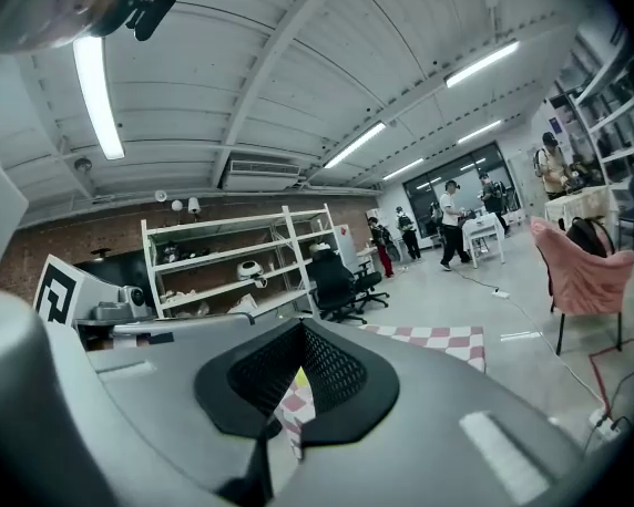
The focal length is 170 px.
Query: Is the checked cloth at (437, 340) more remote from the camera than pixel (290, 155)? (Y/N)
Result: N
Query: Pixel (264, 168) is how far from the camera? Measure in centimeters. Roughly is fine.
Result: 231 centimeters
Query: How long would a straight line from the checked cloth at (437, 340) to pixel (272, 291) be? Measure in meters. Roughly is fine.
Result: 2.58 meters
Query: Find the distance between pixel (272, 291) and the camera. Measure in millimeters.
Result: 2819 millimeters
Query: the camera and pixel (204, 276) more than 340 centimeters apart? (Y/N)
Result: N
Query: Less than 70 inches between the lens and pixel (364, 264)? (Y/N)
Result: N
